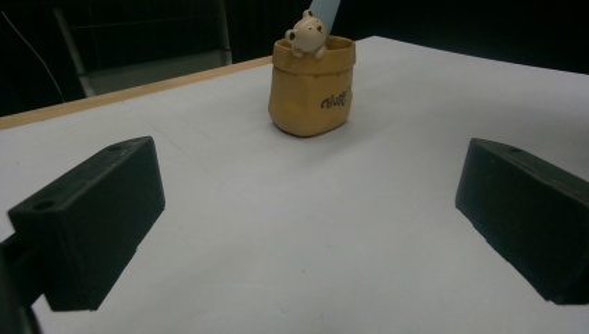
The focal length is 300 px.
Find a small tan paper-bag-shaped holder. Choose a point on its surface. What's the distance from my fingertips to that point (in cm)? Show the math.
Where the fingertips would meet: at (308, 154), depth ~ 10.8 cm
Small tan paper-bag-shaped holder: at (310, 103), depth ~ 26.6 cm
Forward = object depth - fingertip depth = 26.6 - 10.8 = 15.8 cm
Right of the fingertips ~ 0.9 cm
Down from the fingertips ~ -5.2 cm
Straight-line distance = sqrt(forward**2 + right**2 + down**2) = sqrt(15.8**2 + 0.9**2 + (-5.2)**2) = 16.7 cm
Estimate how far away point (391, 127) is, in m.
0.307
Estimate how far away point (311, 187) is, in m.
0.226
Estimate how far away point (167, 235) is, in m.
0.185
